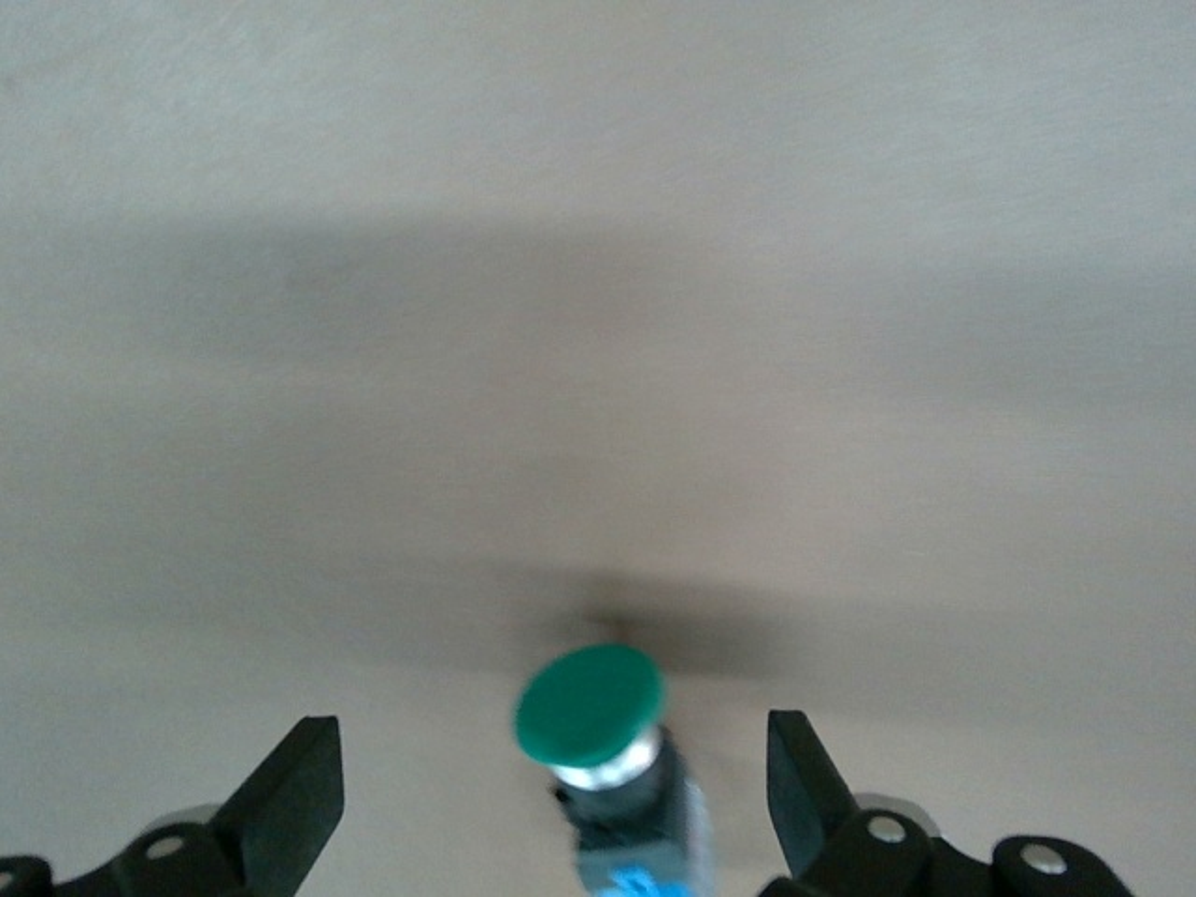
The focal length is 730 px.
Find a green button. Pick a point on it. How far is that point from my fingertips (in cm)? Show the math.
Where the fingertips would meet: pixel (558, 730), depth ≈ 16.4 cm
Green button: pixel (587, 705), depth ≈ 17.6 cm
Forward = object depth − fingertip depth = 17.6 − 16.4 = 1.2 cm
Right of the fingertips ≈ 0.6 cm
Down from the fingertips ≈ -0.2 cm
Straight-line distance = √(forward² + right² + down²) = √(1.2² + 0.6² + (-0.2)²) = 1.4 cm
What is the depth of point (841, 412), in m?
0.17
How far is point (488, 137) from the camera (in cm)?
15.9
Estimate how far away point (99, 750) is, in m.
0.24
